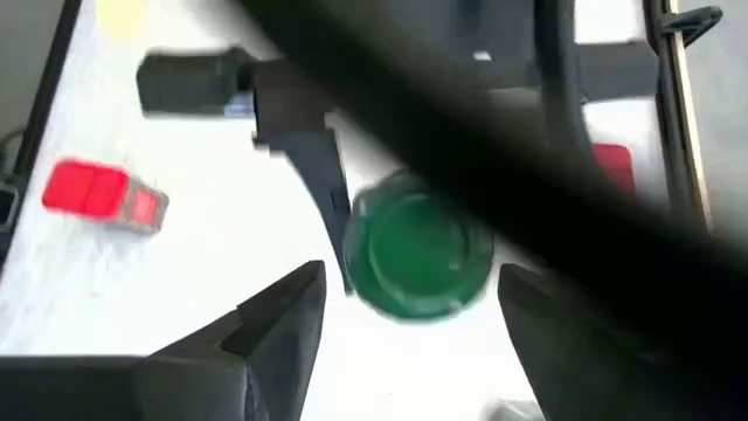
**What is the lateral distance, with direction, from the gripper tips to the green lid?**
0.1 cm to the right

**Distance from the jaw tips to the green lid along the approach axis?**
0.5 cm

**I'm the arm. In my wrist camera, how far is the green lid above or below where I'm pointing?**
0.5 cm up

